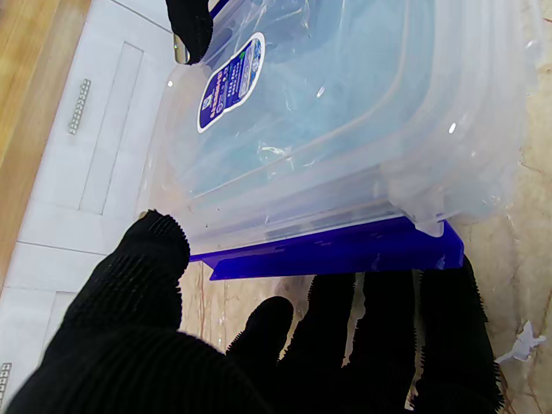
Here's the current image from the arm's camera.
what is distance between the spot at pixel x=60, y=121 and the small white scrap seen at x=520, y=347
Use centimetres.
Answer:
48.4
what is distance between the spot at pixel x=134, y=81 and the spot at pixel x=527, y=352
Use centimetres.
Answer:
51.7
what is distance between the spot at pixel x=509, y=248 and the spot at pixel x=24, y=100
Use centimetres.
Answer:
48.2
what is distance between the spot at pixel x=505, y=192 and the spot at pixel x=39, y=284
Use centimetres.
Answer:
43.9
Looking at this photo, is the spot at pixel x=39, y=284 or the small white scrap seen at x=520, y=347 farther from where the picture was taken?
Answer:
spot at pixel x=39, y=284
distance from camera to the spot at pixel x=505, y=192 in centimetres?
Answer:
11.5
